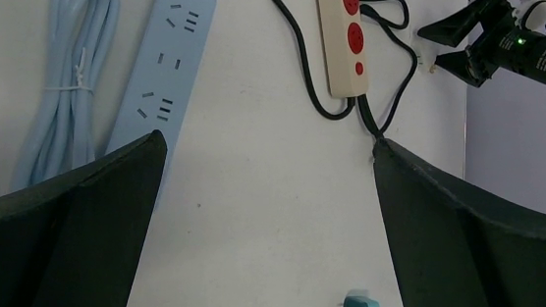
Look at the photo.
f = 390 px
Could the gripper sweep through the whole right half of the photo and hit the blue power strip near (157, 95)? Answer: no
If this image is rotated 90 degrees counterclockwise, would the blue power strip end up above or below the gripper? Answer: below
